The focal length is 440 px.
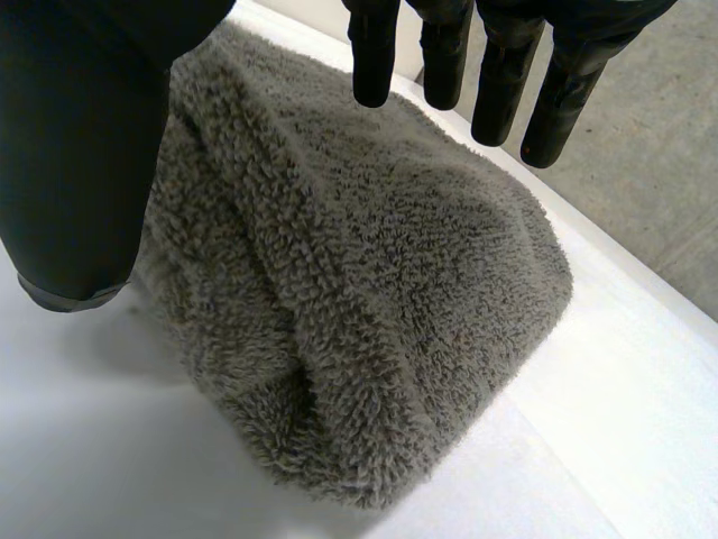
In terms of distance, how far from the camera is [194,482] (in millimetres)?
110

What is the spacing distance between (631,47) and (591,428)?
0.65 metres

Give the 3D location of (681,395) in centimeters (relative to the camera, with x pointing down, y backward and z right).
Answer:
(8.4, -28.4, 21.2)

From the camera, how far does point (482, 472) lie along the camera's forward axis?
0.15m

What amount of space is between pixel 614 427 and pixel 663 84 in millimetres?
594

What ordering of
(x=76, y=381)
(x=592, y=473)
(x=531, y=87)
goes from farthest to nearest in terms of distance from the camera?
(x=531, y=87)
(x=592, y=473)
(x=76, y=381)

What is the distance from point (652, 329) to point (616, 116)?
416 millimetres

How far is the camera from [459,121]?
766 millimetres

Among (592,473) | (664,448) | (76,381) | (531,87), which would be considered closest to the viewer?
(76,381)

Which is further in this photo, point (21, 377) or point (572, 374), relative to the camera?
point (572, 374)

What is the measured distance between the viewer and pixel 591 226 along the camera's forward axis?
2.078ft

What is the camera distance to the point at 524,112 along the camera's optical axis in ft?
2.44

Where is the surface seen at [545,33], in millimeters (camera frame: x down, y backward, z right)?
(-381, -718, 313)

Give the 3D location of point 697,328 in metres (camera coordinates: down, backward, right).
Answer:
(0.066, -0.465, 0.364)

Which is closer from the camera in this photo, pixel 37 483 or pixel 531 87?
pixel 37 483

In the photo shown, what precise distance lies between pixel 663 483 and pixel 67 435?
0.23 metres

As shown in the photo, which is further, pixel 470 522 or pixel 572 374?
pixel 572 374

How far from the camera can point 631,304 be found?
0.39 m

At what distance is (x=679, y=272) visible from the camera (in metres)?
0.59

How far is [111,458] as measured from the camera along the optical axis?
0.11m

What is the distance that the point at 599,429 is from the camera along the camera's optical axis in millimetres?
202

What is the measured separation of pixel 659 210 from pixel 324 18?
576 millimetres

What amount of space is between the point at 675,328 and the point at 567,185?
343 mm
